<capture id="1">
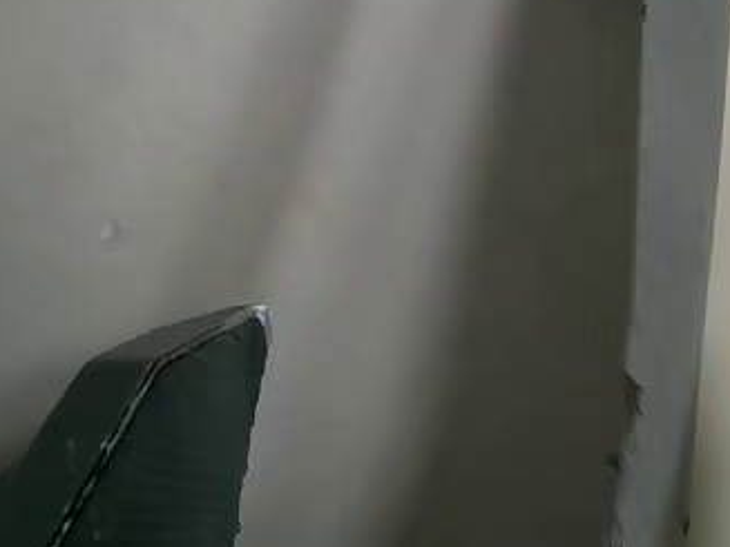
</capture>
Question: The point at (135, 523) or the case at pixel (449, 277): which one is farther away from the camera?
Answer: the case at pixel (449, 277)

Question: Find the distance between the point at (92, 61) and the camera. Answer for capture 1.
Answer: about 144 millimetres

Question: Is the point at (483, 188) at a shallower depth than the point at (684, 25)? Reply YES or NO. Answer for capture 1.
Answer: NO

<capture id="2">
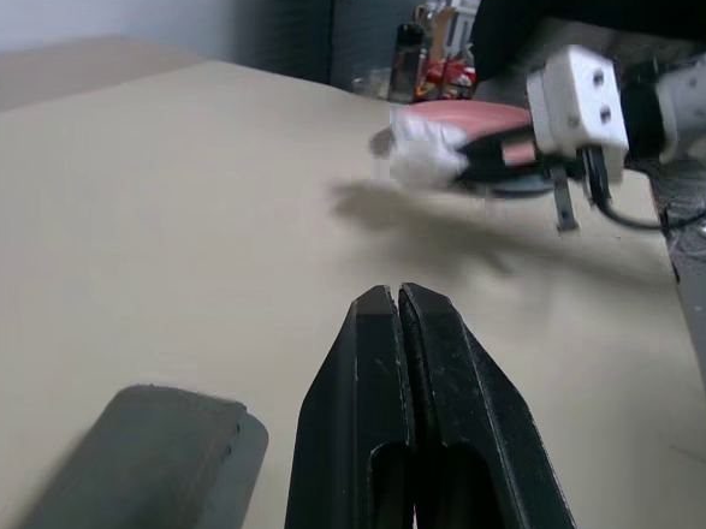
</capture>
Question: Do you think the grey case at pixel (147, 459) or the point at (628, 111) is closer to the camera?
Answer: the grey case at pixel (147, 459)

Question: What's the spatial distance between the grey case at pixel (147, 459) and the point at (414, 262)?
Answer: about 201 millimetres

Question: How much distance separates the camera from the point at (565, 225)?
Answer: about 291 millimetres

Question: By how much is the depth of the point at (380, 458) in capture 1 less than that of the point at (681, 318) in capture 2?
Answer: 184 millimetres

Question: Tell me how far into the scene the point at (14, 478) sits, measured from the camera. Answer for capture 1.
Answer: about 68 millimetres

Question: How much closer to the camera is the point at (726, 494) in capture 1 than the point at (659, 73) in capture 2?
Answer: 165 millimetres

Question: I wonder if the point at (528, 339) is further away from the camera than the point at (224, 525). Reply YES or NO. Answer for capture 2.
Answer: YES

